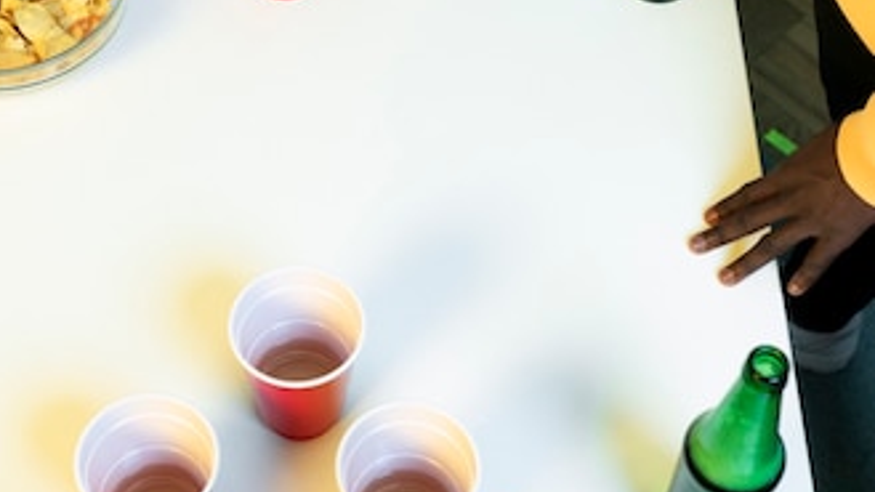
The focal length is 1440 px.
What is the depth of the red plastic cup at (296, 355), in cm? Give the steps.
Edges: (296, 271), (296, 441)
Actual size ~ 11.6 cm
Size in the image = 441 - 271 = 170 px
Distance from the camera = focal length * actual size / size in the image = 1440 * 11.6 / 170 = 98.3 cm
